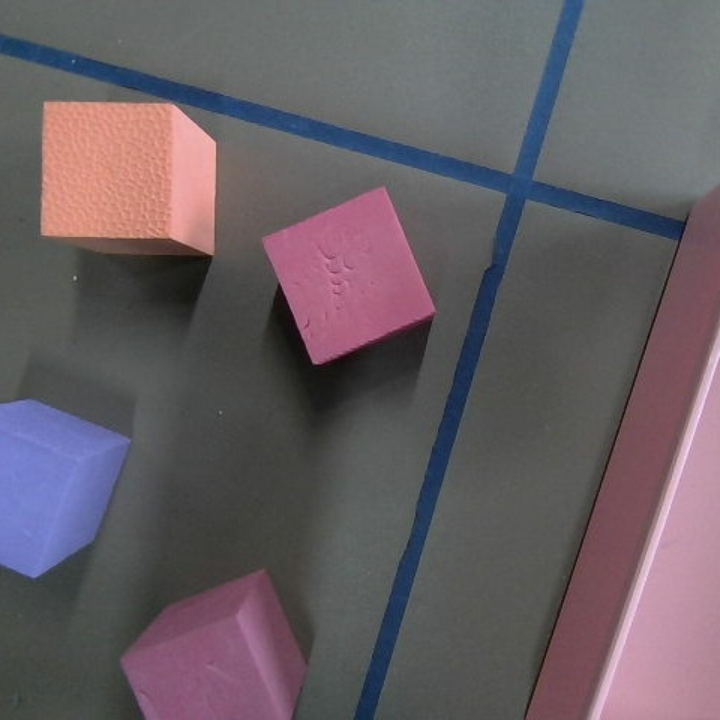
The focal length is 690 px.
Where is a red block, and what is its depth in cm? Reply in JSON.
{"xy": [350, 275], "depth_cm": 30.9}
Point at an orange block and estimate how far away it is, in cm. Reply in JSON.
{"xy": [125, 171], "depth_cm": 30.9}
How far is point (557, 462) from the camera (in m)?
0.37
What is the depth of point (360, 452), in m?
0.37
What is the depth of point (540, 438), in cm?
36.6
